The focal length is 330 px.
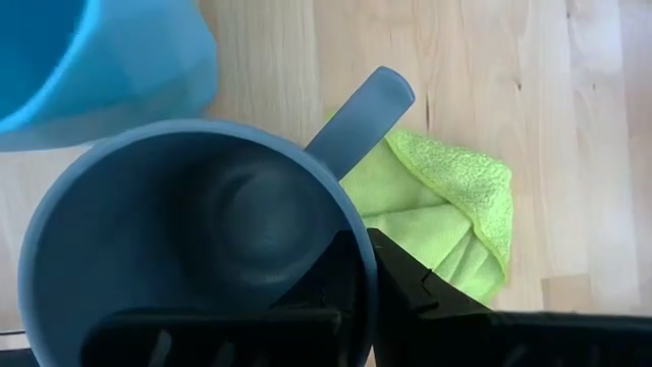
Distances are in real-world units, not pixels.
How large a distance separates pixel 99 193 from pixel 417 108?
0.271 meters

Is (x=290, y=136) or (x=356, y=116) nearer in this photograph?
(x=356, y=116)

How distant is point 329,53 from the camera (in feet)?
0.994

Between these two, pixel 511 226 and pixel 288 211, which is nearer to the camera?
pixel 288 211

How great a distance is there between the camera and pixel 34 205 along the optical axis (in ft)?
1.042

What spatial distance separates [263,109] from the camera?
0.308 meters

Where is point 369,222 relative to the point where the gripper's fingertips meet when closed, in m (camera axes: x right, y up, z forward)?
(0.027, -0.015, 0.198)

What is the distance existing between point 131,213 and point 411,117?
0.254 m

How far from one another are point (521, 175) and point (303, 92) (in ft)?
0.725

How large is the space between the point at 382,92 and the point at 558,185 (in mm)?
291

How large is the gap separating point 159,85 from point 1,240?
13.56 inches

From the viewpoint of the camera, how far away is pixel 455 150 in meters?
0.288

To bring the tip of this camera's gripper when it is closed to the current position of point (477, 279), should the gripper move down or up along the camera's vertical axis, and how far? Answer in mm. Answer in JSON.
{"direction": "down", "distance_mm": 69}

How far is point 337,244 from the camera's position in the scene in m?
0.089

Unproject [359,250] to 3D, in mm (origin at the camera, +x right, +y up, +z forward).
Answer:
(8, -16, 83)

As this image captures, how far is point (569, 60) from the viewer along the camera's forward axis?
0.301 meters

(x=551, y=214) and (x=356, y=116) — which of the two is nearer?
(x=356, y=116)

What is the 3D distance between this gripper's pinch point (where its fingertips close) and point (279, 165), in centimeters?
5.3

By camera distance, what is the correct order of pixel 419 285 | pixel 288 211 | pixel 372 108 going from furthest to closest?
pixel 288 211, pixel 372 108, pixel 419 285

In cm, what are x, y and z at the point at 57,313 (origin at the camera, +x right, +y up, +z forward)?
(-7.2, -3.4, 8.7)

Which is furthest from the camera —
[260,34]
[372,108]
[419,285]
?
[260,34]

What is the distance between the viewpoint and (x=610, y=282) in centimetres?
32.2

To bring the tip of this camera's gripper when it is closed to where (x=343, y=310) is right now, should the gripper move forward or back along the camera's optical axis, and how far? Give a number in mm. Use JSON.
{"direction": "back", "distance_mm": 53}

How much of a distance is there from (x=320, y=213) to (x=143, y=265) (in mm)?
70

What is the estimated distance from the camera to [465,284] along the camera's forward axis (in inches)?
11.90

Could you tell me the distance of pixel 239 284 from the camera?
144mm

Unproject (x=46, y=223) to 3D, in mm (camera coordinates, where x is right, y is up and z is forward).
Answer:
(-70, -9, 81)
